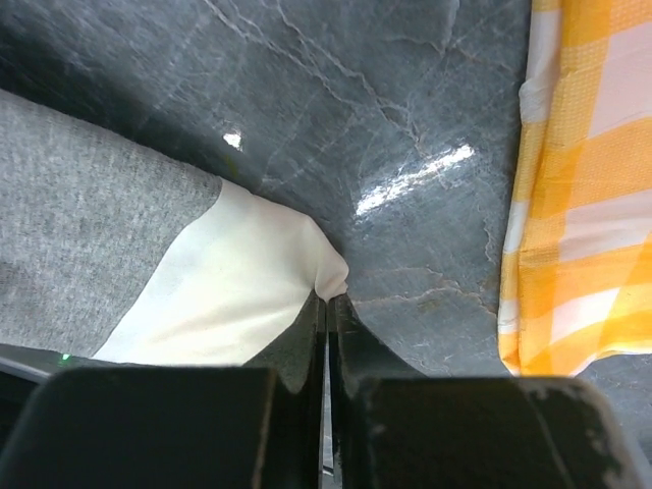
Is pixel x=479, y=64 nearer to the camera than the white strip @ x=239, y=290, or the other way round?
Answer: Pixel x=479, y=64
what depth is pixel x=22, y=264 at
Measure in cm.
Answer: 11.3 cm
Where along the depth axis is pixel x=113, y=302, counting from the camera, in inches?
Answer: 5.1 in
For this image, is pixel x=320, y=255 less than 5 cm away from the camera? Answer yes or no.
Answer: No
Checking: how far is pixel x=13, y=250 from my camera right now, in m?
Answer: 0.110 m
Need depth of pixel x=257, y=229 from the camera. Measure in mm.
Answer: 116 mm
